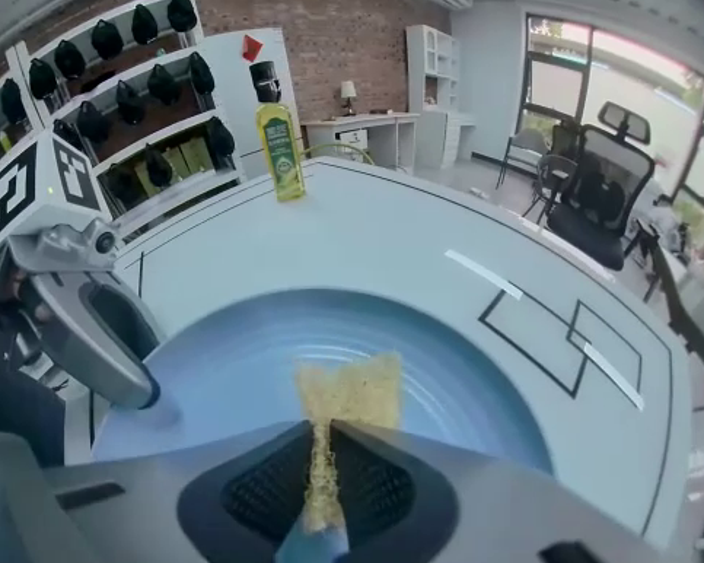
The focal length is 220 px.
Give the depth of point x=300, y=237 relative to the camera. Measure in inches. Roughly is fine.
Looks like 10 inches.
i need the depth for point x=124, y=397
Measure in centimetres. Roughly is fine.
Depth: 8 centimetres.
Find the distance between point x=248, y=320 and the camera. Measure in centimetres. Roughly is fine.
14 centimetres from the camera.
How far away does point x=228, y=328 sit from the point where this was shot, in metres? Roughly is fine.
0.14 metres, roughly.
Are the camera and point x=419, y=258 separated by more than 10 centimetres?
yes
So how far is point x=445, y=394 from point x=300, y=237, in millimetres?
Just about 227 millimetres.
